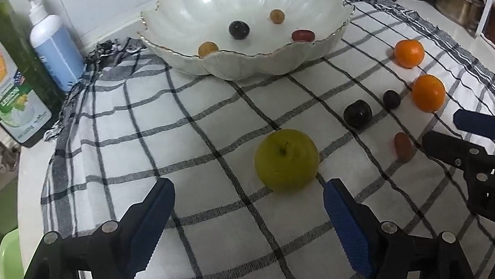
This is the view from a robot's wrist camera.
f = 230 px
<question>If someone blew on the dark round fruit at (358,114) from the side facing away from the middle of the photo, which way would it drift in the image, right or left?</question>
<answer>Left</answer>
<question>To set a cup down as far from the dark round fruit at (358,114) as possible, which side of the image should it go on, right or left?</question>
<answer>Left</answer>
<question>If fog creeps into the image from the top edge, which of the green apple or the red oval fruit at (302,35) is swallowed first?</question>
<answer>The red oval fruit</answer>
